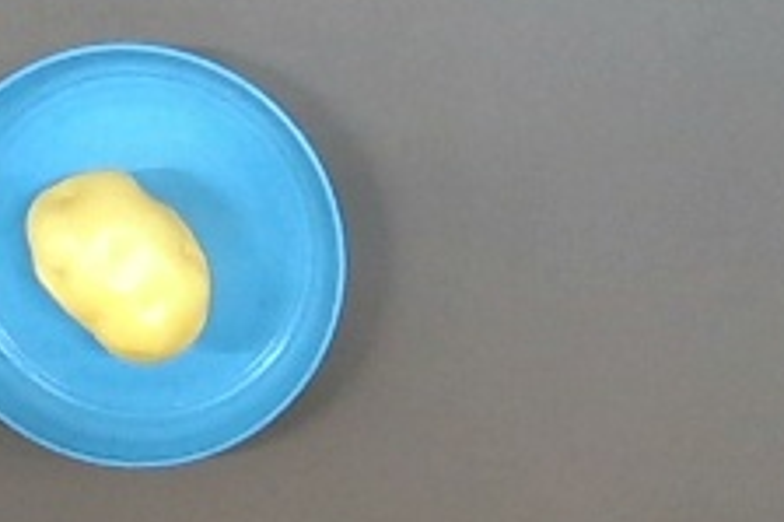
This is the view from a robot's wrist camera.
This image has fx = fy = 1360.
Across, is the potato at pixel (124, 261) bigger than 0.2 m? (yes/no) no
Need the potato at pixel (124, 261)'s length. approximately 0.091 m
